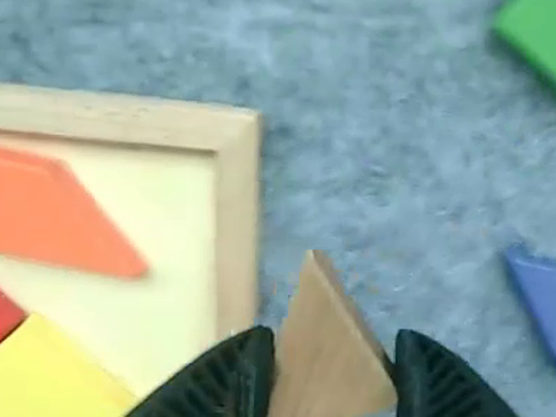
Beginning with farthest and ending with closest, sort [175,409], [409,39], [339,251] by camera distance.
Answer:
1. [339,251]
2. [409,39]
3. [175,409]

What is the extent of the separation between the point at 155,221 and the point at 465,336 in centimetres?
8.8

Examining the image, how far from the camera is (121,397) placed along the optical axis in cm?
18.4

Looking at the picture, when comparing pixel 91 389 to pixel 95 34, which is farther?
pixel 91 389

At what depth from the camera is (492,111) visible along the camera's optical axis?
148 mm

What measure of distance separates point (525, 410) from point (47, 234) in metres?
0.137

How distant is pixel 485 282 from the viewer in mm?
163

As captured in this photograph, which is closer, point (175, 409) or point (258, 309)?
point (175, 409)

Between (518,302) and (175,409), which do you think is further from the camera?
(518,302)

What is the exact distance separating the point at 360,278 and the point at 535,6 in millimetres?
78

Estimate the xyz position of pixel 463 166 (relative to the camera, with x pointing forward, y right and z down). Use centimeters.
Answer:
(15.4, 4.5, -1.0)

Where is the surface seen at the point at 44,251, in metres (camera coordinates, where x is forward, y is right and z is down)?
(0.166, -0.058, 0.011)

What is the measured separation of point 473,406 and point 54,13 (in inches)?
4.93

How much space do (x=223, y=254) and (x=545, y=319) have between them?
0.273 ft

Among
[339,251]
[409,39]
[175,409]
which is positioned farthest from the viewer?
[339,251]

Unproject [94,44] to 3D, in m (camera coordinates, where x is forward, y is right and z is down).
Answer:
(0.156, -0.043, -0.038)

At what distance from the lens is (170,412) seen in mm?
99

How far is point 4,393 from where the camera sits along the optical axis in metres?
0.183

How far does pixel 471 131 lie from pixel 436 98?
12 millimetres

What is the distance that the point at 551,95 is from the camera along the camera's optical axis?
14.5cm

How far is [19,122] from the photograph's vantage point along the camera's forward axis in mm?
156

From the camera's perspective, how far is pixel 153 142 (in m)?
0.153

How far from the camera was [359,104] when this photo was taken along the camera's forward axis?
0.499ft
